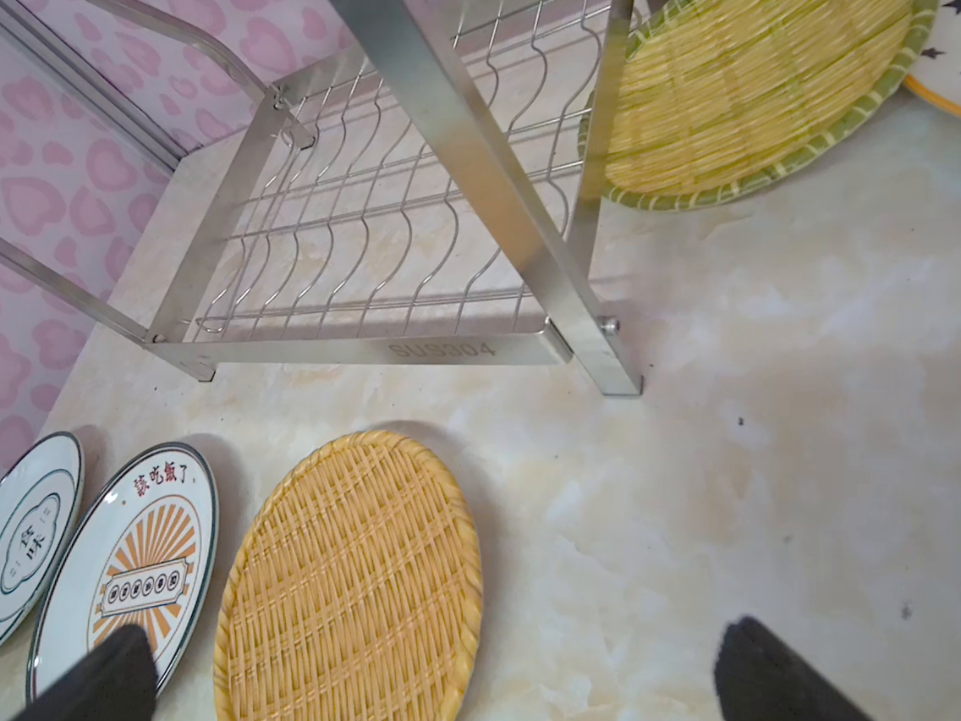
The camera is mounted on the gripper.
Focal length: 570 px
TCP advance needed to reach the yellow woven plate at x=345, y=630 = 145 mm
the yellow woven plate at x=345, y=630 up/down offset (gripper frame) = Down by 184 mm
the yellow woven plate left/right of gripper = Left
